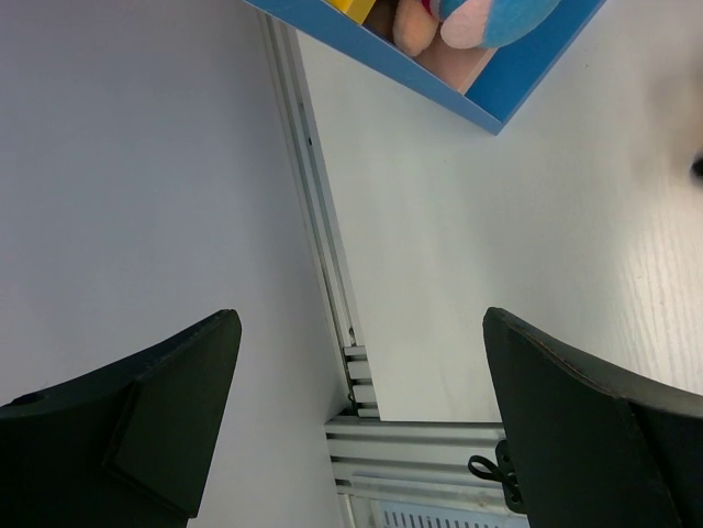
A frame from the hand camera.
In this picture, how far from the camera is the doll at column 483, row 22? 0.202 m
What's the distance from my viewpoint to the spot at pixel column 231, row 163? 0.480 m
Depth estimate for the spot at pixel column 381, row 260, please. 0.466 m
please estimate depth for the spot at pixel column 109, row 199 0.361 m
